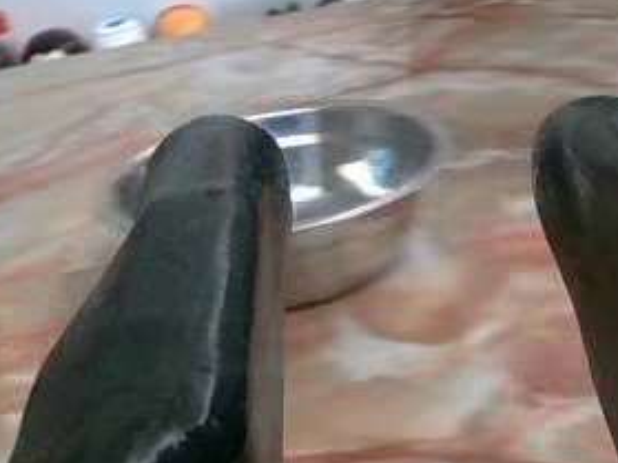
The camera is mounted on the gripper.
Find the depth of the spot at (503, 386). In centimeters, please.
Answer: 28.1 centimeters
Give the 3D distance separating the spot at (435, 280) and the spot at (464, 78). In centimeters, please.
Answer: 28.3 centimeters
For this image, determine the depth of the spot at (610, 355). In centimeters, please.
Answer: 8.6 centimeters
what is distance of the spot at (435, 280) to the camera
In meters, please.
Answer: 0.348 meters
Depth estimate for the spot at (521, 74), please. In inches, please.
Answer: 23.1 inches
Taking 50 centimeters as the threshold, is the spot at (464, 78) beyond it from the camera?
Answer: yep
